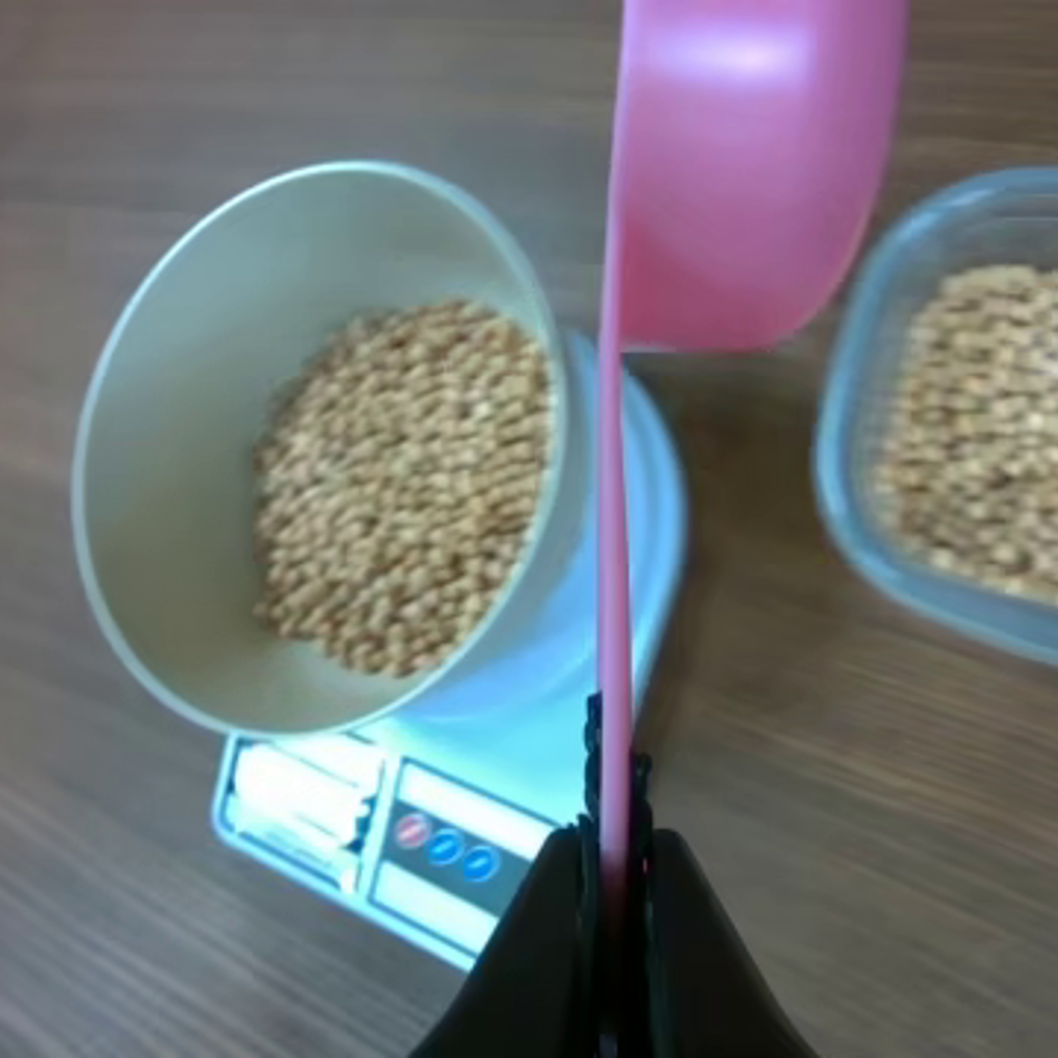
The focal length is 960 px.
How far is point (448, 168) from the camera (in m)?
0.393
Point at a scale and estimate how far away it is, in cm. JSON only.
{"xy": [404, 809], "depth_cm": 33.1}
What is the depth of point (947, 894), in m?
0.284
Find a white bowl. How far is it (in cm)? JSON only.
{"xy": [351, 236], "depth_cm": 30.1}
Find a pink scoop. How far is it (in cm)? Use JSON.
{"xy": [756, 89], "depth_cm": 9.9}
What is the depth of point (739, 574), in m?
0.322
